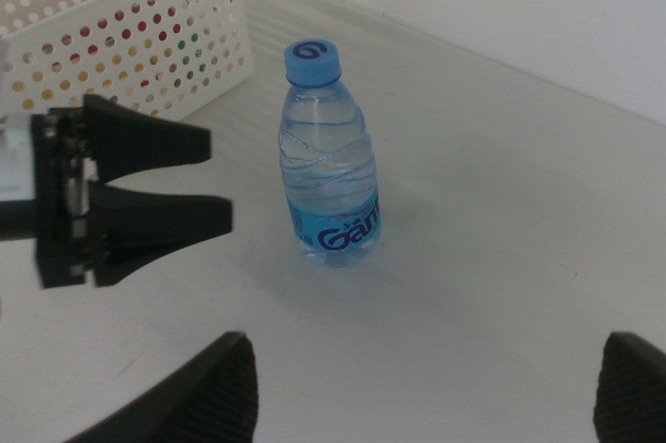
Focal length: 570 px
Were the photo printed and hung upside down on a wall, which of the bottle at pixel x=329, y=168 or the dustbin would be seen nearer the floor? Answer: the dustbin
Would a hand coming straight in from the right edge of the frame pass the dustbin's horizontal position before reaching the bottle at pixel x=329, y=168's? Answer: no
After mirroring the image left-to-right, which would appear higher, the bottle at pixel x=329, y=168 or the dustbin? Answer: the dustbin
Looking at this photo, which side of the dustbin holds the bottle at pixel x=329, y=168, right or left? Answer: right
